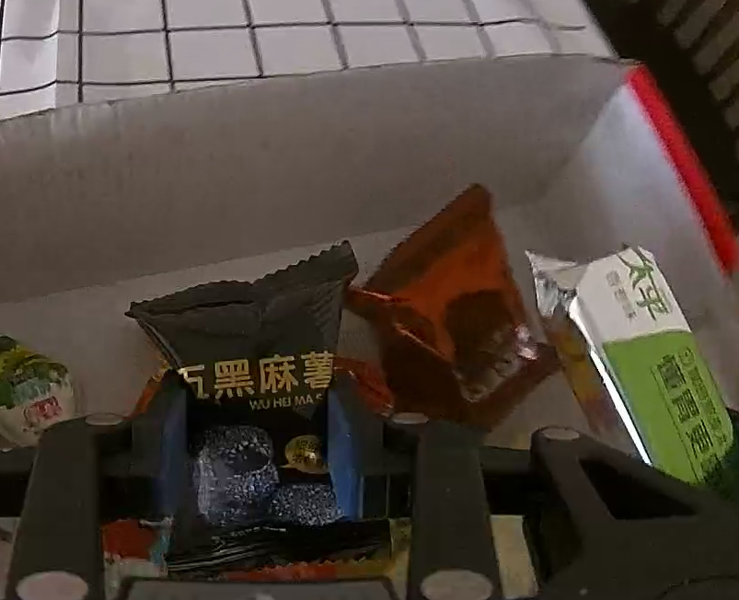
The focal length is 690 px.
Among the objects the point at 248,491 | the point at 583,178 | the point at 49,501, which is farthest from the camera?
the point at 583,178

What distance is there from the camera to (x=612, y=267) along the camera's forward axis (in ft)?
0.664

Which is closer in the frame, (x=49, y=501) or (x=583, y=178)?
(x=49, y=501)

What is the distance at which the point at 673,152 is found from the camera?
24.4 centimetres

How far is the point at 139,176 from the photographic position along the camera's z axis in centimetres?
21.6

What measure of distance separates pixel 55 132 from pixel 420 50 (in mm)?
246

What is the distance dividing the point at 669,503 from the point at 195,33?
33.8 cm

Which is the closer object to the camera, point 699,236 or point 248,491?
point 248,491

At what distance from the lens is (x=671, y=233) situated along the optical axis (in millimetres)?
256

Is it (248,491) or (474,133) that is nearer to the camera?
(248,491)

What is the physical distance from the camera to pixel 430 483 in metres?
0.087

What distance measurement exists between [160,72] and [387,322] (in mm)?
183

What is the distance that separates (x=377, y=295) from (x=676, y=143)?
13.1 cm

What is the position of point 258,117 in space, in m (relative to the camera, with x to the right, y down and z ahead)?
(-0.035, -0.058, 0.213)

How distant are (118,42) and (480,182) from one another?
0.658ft

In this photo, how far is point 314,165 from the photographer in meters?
0.247

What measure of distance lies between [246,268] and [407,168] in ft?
0.264

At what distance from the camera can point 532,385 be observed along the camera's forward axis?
275mm

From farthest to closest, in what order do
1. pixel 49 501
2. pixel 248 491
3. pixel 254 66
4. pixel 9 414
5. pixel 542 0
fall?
pixel 542 0 → pixel 254 66 → pixel 9 414 → pixel 248 491 → pixel 49 501

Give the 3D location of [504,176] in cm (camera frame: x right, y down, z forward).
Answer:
(6.2, -5.5, 30.6)

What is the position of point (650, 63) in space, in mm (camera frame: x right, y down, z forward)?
(434, -337, 936)

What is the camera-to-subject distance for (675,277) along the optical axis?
259 mm

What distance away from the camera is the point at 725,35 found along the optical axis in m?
0.899
